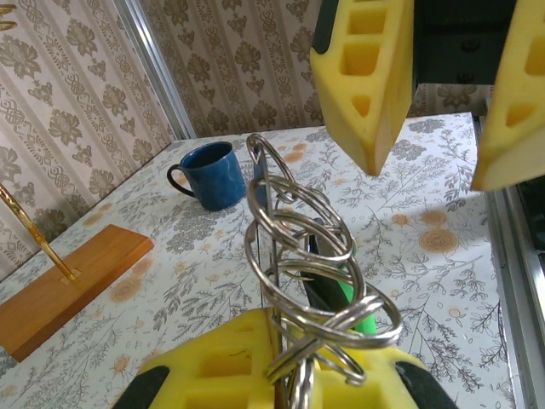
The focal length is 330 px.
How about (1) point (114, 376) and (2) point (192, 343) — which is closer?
(2) point (192, 343)

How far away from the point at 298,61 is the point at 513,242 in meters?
0.543

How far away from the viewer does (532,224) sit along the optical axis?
35.3 centimetres

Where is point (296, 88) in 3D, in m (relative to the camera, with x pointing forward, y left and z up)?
(0.751, -0.048, 0.265)

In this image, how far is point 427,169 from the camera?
0.488 meters

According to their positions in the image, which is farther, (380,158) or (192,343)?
(380,158)

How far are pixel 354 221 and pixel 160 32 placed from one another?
0.682 meters

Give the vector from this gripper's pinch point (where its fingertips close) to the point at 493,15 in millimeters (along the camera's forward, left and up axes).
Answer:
(26, -77, 103)

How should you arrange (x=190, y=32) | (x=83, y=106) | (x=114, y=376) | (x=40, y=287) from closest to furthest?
(x=114, y=376)
(x=40, y=287)
(x=83, y=106)
(x=190, y=32)

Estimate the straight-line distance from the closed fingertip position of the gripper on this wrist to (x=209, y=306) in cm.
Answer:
31.0

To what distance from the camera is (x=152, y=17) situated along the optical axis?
0.778 m

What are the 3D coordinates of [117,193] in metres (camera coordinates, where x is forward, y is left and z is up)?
(0.720, 0.345, 0.024)

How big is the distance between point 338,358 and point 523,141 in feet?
0.205

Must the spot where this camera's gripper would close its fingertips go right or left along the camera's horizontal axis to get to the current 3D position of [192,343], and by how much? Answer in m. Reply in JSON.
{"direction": "left", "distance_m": 0.020}

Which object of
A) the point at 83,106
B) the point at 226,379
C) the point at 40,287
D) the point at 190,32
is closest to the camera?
the point at 226,379

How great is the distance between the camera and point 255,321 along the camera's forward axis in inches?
3.25

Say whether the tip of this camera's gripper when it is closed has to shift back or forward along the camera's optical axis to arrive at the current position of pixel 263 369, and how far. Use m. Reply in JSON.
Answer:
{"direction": "back", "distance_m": 0.031}

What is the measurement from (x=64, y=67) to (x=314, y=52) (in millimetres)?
740

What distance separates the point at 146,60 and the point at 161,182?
0.343 meters

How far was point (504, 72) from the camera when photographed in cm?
7.7

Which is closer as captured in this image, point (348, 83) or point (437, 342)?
point (348, 83)

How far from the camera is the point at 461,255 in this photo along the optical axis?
34.8 centimetres

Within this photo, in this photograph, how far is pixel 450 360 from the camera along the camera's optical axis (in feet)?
0.872

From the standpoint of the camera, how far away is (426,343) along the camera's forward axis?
0.926 feet

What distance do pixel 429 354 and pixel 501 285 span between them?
0.334 ft

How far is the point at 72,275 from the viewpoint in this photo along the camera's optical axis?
1.551 ft

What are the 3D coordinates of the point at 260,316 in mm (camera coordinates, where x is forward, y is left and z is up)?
(85, 4, -29)
